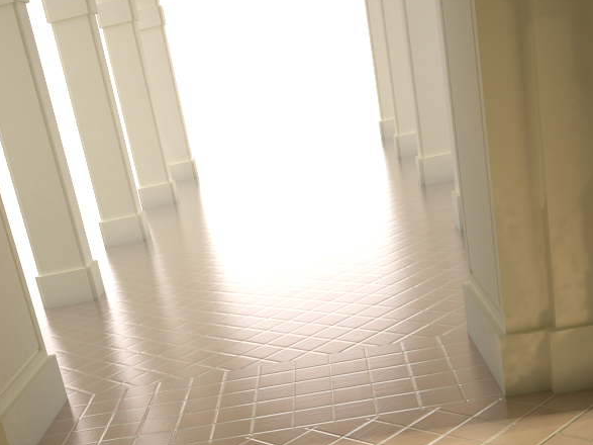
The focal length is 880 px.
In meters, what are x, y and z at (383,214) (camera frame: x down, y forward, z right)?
(-0.09, 13.13, 1.24)

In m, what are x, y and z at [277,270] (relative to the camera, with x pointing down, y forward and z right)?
(0.58, 10.96, -0.23)

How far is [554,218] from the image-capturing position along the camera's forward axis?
573 centimetres

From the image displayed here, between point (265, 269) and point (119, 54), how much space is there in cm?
874

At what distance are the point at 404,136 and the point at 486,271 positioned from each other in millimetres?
12330

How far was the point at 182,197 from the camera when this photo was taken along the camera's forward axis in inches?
764

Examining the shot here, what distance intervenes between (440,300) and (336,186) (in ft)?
27.2

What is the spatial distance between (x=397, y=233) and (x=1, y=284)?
6117 millimetres

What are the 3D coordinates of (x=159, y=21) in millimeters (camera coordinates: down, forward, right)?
(-4603, 21960, -3254)

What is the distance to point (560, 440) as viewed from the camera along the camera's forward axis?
523cm

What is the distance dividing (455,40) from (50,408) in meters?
4.15

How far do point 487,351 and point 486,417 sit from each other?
0.88m

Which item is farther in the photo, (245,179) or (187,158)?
(187,158)

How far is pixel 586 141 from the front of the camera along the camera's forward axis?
5.65m

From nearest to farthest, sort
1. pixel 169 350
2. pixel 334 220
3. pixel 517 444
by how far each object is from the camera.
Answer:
1. pixel 517 444
2. pixel 169 350
3. pixel 334 220

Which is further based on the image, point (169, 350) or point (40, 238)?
point (40, 238)

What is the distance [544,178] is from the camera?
5.73m

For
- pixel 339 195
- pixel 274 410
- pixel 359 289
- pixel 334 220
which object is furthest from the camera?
pixel 339 195

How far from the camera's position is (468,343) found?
23.5 feet

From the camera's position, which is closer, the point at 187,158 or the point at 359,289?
the point at 359,289

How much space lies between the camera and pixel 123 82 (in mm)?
18429

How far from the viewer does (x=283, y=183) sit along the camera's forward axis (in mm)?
18405

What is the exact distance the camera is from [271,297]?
31.9ft
